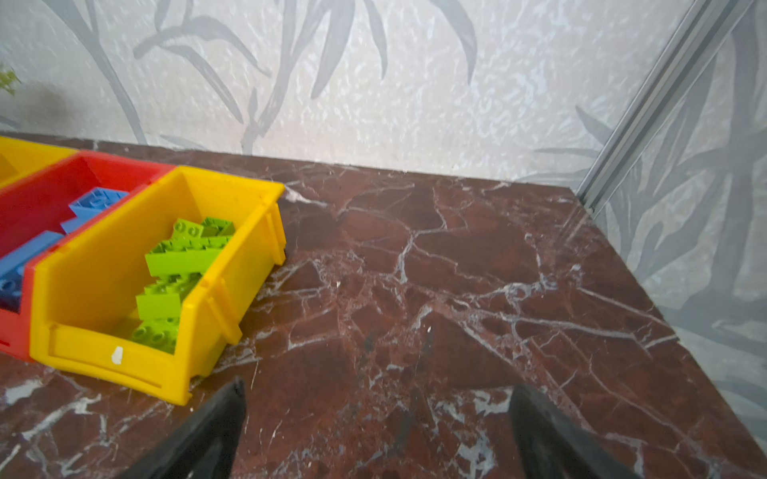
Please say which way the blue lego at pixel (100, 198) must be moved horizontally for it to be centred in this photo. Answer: right
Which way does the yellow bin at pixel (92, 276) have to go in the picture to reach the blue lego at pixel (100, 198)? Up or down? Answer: up
